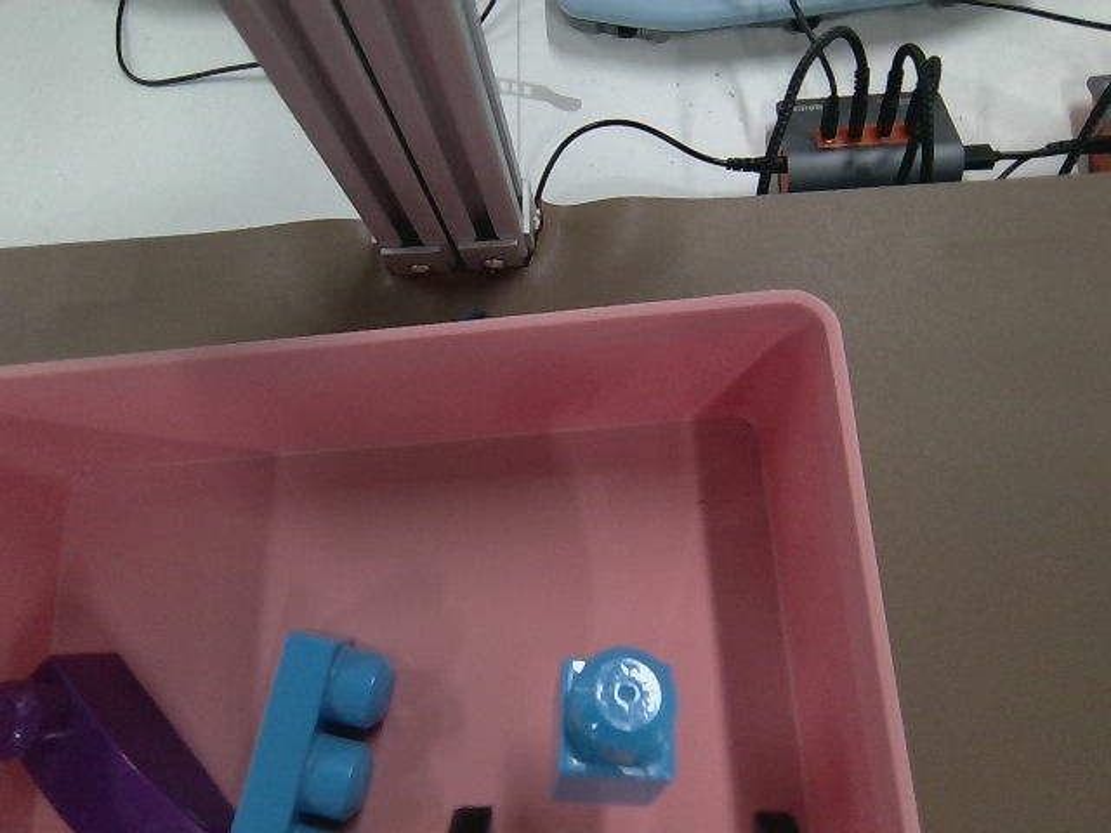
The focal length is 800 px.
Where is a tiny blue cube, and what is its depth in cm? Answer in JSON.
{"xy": [618, 701], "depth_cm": 19.8}
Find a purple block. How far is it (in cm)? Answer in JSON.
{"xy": [87, 729], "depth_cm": 29.0}
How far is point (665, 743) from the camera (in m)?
0.205
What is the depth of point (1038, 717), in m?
0.291
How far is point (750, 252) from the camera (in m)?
0.353
